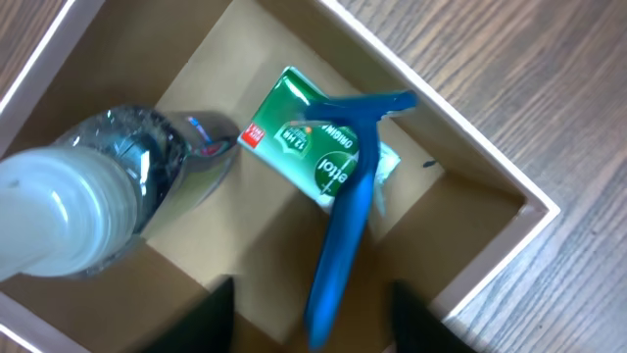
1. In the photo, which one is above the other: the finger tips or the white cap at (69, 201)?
The white cap at (69, 201)
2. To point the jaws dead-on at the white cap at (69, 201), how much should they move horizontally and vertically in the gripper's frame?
7.4 cm left; 2.3 cm up
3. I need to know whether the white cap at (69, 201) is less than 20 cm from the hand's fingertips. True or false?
True
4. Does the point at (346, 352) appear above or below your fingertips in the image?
Below
